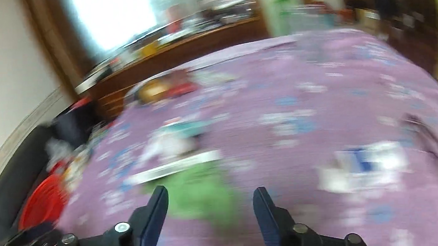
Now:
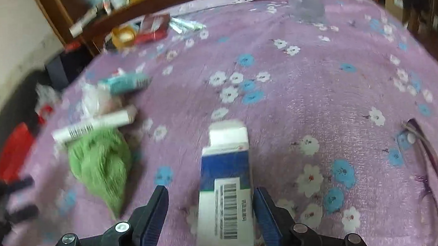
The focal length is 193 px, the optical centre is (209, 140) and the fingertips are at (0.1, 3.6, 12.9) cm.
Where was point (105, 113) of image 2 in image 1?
[186, 153]
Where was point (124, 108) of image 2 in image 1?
[203, 148]
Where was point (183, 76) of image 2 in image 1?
[242, 119]
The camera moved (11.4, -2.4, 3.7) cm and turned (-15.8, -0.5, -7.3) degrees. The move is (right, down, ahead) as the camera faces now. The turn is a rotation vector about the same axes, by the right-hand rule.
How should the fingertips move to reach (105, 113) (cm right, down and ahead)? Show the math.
Same point in image 1: (186, 153)
Lens distortion: too large to triangulate
Estimated depth ≈ 21.4 cm
Right of the camera ≈ -13.1 cm
Down from the camera ≈ -3.4 cm
Offset = (right, down, depth) - fingertips = (-13.1, -3.4, 21.4) - (0.1, 3.6, 12.9) = (-13.2, -7.0, 8.5) cm
Between the fingers? no
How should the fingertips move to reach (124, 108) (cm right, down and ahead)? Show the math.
Same point in image 1: (203, 148)
Lens distortion: too large to triangulate
Estimated depth ≈ 22.7 cm
Right of the camera ≈ -11.0 cm
Down from the camera ≈ -4.0 cm
Offset = (right, down, depth) - fingertips = (-11.0, -4.0, 22.7) - (0.1, 3.6, 12.9) = (-11.1, -7.6, 9.8) cm
Between the fingers? no
